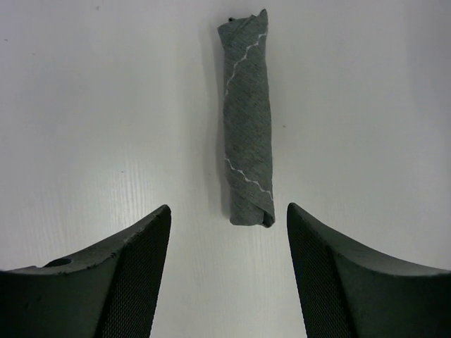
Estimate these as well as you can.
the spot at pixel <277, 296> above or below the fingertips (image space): below
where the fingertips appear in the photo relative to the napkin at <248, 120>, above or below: below
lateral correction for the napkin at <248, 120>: right
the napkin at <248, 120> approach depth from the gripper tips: 16.2 cm
